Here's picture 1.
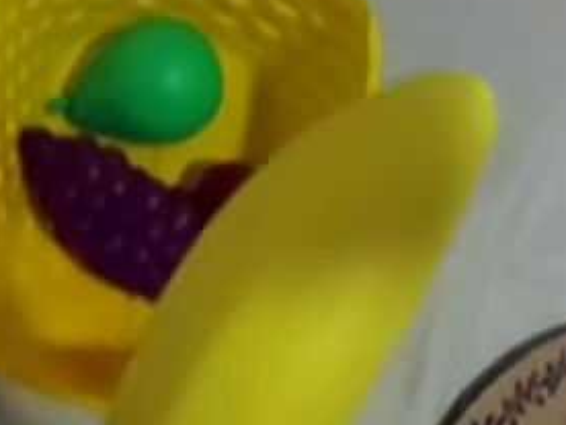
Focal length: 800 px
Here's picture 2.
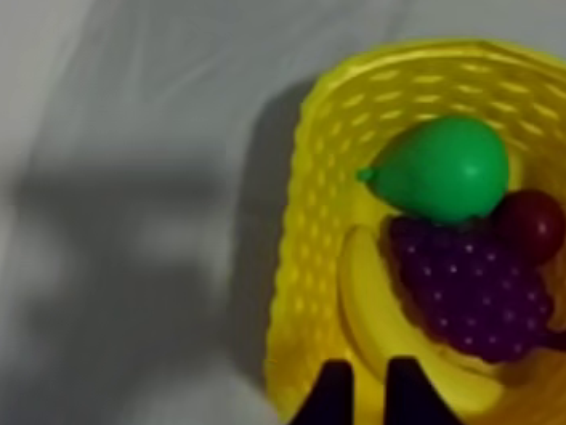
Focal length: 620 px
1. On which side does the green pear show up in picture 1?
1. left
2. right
1
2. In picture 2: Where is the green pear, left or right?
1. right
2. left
1
